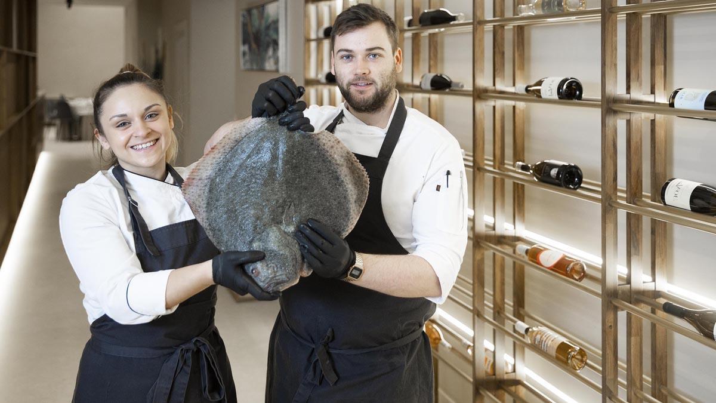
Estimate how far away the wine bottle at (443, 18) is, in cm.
294.3
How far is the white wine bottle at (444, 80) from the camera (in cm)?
302.3
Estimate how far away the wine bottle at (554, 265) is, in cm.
226.6
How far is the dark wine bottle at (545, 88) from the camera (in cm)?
212.3
